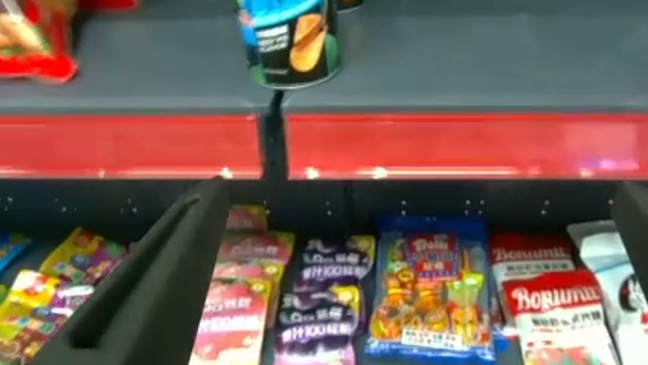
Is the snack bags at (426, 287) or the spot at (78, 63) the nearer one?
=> spot at (78, 63)
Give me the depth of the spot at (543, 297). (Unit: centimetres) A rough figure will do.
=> 61
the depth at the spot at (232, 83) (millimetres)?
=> 355
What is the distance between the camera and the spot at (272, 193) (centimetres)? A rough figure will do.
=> 78
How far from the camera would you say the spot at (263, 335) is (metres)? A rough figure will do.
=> 0.67
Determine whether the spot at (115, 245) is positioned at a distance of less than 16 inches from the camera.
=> no
